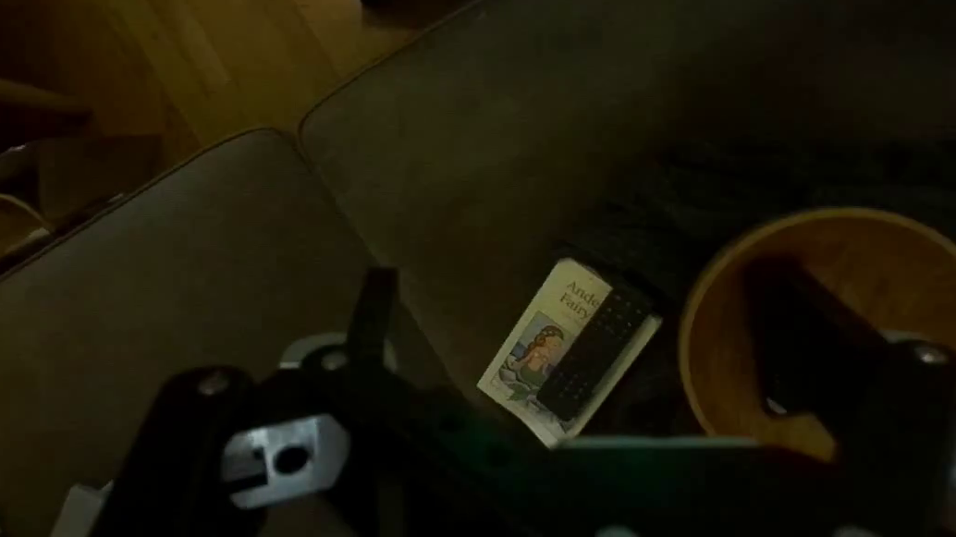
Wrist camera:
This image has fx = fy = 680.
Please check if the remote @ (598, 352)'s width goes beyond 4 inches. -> Nope
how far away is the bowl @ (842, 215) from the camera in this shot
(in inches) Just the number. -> 24.5
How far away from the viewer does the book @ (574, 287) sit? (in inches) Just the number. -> 29.1
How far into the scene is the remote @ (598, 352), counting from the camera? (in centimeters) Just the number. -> 72.4
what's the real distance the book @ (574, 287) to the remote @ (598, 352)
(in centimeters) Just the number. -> 7.3
